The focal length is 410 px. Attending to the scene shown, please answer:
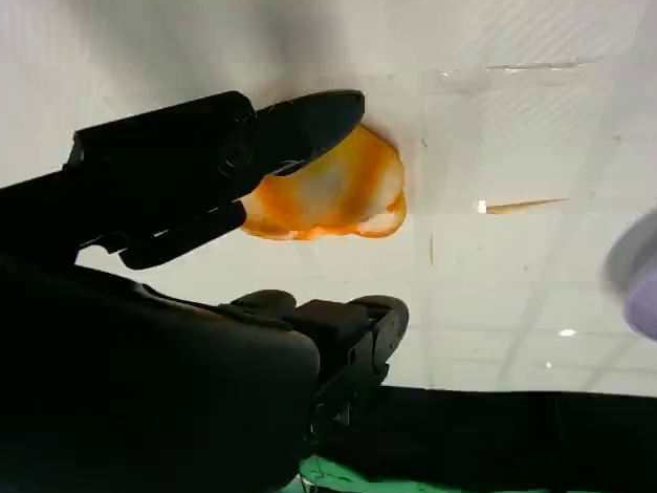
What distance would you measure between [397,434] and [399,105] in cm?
65.3

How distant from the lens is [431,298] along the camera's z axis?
335 mm

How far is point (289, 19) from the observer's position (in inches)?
6.80

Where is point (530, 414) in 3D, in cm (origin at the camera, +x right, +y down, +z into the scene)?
(35.9, 29.9, 72.0)

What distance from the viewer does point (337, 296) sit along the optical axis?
35.1 cm

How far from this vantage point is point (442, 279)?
1.019 ft

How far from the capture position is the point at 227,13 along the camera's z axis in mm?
173

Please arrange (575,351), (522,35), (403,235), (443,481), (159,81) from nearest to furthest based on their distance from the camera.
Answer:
(522,35)
(159,81)
(403,235)
(575,351)
(443,481)

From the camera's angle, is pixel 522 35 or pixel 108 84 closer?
pixel 522 35

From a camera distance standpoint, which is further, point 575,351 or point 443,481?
point 443,481

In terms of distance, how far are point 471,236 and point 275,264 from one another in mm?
149

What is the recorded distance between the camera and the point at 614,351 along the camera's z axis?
36.5 cm

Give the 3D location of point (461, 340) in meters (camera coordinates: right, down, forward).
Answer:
(0.126, 0.089, 0.389)

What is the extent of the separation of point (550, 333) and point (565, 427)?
47.5 cm

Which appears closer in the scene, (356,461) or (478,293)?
(478,293)

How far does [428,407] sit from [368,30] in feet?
2.304

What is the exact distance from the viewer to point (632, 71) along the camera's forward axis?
16.7cm

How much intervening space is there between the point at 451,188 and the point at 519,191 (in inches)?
1.45

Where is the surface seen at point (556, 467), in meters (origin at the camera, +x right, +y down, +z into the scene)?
(0.374, 0.362, 0.662)

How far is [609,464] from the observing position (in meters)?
0.658

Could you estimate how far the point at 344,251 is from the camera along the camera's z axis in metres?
0.298

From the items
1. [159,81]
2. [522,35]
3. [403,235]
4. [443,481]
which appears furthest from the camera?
[443,481]

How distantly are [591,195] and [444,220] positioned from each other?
3.12 inches
